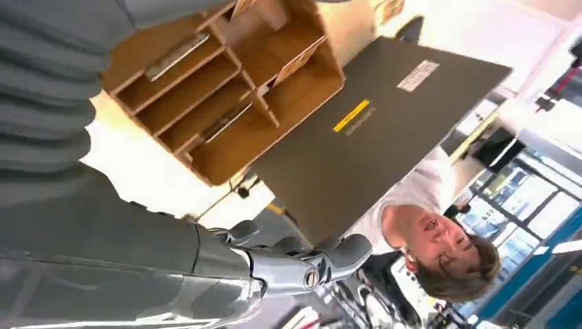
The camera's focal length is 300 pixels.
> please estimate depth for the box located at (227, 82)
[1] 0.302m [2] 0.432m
[1]
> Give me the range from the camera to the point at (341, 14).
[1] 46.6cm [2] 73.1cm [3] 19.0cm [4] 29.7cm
[1]
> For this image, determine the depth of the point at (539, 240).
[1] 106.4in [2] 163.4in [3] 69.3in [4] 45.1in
[2]
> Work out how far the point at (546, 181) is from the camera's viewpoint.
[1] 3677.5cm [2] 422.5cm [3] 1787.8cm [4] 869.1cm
[2]
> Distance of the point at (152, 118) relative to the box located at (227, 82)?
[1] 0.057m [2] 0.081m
[2]
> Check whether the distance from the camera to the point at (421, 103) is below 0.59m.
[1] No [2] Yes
[2]
